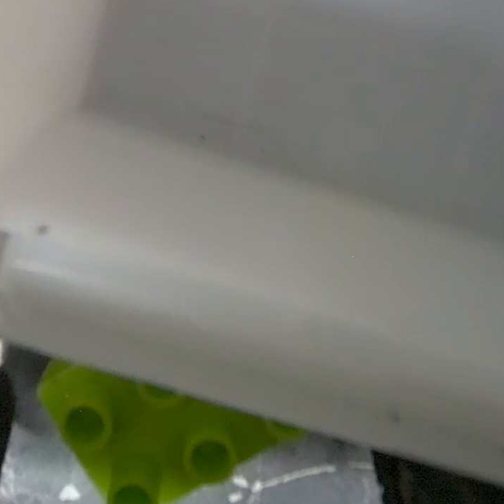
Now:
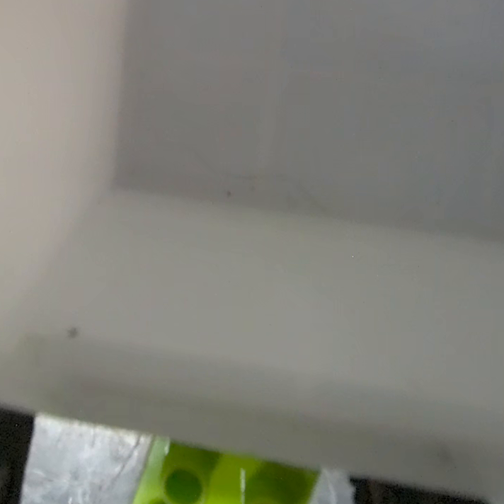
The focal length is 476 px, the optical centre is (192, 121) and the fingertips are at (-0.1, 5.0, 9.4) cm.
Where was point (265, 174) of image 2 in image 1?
[237, 122]
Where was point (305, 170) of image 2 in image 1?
[283, 123]
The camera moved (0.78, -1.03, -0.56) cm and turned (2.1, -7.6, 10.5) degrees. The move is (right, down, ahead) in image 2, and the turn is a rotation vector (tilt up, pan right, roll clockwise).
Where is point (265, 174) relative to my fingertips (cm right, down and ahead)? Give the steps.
Match in image 1: (237, 122)
Lens distortion: small
Without the rotation = (237, 122) rotated by (-2.1, 7.6, -10.5) degrees = (303, 125)
Shift in y = 125 - 174 = -49 px
Pixels from centre = 125 - 121 = 4 px
Depth = (focal length * move down - pixels from centre * move ahead) / shift = (476 * (-1.03) - 4 * (-0.56)) / (-49) = (-490.28 - (-2.24)) / (-49) = -488.04 / (-49) = 10.0 cm
Right of the camera = (x - centre x) * depth / focal length = (265 - 192) * 10.0 / 476 = 1.5 cm
Down from the camera = (y - centre y) * depth / focal length = (174 - 121) * 10.0 / 476 = 1.1 cm
Offset = (right, down, depth) - fingertips = (1.5, 1.1, 10.0) - (-0.1, 5.0, 9.4) = (1.6, -3.9, 0.6) cm
Would closing now pinch that exact spot? no
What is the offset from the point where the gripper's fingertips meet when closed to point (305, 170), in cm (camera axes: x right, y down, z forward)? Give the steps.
Match in image 1: (283, 123)
Lens distortion: small
Without the rotation = (283, 123) rotated by (-2.1, 7.6, -10.5) degrees = (351, 118)
Shift in y = 118 - 170 = -52 px
Pixels from centre = 118 - 121 = -3 px
Depth = (focal length * move down - pixels from centre * move ahead) / shift = (476 * (-1.03) - (-3) * (-0.56)) / (-52) = (-490.28 - 1.68) / (-52) = -491.96 / (-52) = 9.5 cm
Right of the camera = (x - centre x) * depth / focal length = (305 - 192) * 9.5 / 476 = 2.3 cm
Down from the camera = (y - centre y) * depth / focal length = (170 - 121) * 9.5 / 476 = 1.0 cm
Offset = (right, down, depth) - fingertips = (2.3, 1.0, 9.5) - (-0.1, 5.0, 9.4) = (2.4, -4.0, 0.1) cm
Would closing now pinch that exact spot? no
